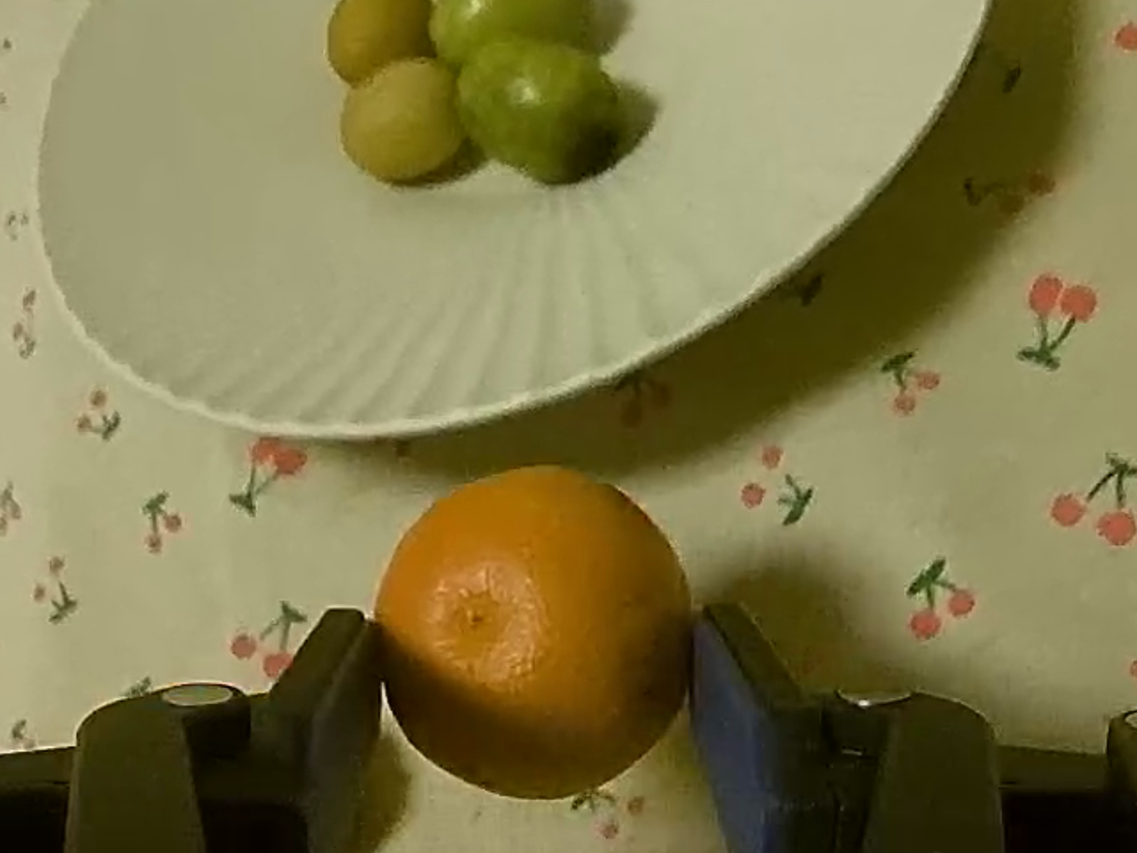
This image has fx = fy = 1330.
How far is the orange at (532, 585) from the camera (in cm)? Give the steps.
True size ≈ 3.6 cm
Edge pixels: (532, 468), (532, 798)
Apparent size = 798 - 468 = 330 px
Distance = focal length × true size / apparent size = 1330 × 3.6 / 330 = 14.5 cm
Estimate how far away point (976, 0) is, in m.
0.214
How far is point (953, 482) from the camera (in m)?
0.215
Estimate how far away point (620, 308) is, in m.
0.222
